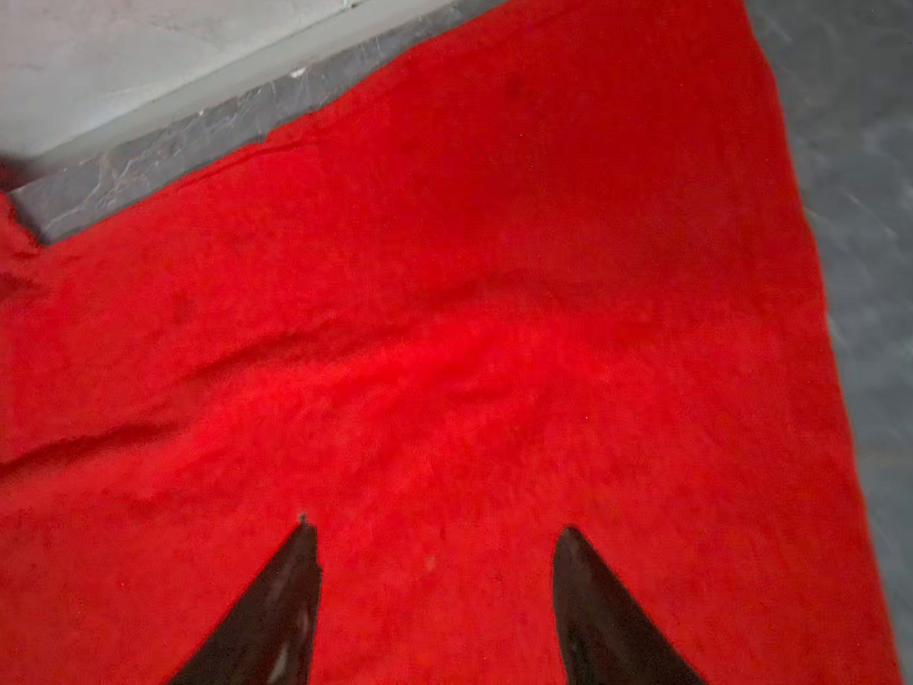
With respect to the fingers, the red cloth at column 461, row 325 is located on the right.
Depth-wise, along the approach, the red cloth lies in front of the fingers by 9.7 centimetres.
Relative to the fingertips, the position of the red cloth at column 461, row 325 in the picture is higher.
